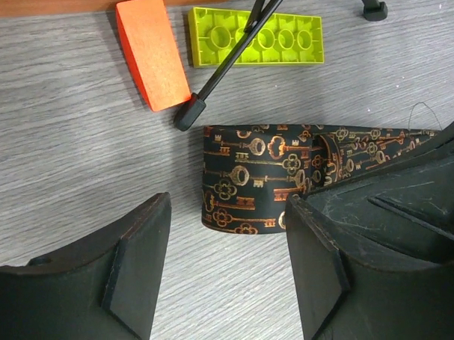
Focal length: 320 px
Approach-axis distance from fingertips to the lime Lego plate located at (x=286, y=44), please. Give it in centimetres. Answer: About 12 centimetres
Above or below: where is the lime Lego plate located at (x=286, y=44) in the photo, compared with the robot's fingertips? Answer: Above
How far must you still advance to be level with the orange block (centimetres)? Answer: About 7 centimetres
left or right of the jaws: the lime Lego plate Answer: Right
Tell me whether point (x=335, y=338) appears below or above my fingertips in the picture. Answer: Below
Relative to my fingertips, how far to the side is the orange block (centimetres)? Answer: 4 centimetres to the left
